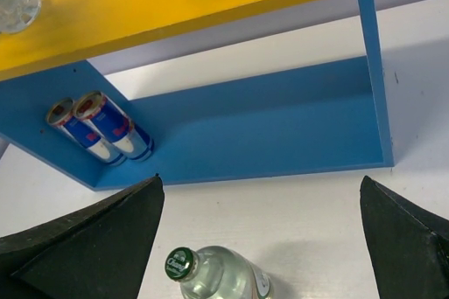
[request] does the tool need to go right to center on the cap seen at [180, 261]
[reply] No.
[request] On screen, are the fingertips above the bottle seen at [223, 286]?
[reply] Yes.
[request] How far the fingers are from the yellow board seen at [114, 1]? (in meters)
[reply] I estimate 0.302 meters.
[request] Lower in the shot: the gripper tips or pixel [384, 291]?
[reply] Pixel [384, 291] is lower in the shot.
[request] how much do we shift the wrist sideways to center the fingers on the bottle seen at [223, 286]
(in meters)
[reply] It comes to 0.039 meters to the left.
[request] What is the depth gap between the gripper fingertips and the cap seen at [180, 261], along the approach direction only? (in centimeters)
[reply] Estimated 2.6 centimeters.
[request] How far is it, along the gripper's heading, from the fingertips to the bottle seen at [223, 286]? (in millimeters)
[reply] 18 millimeters more.
